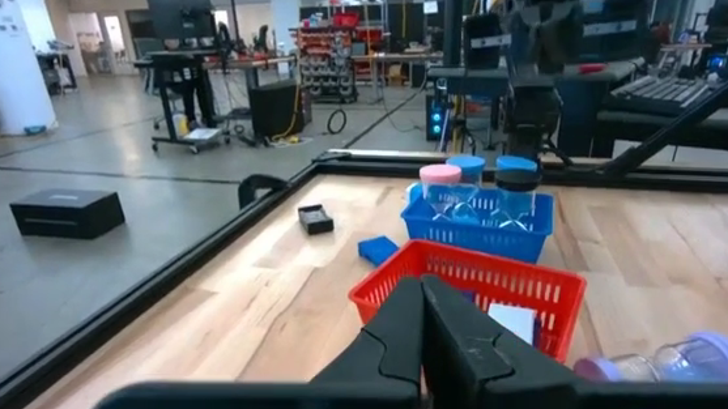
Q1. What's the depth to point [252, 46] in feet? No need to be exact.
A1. approx. 17 feet

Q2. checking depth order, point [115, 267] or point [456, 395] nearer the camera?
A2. point [456, 395]

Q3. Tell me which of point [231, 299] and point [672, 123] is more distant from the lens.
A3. point [672, 123]

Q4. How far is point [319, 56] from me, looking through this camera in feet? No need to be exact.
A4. approx. 18 feet

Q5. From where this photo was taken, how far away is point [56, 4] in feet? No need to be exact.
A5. approx. 17 feet

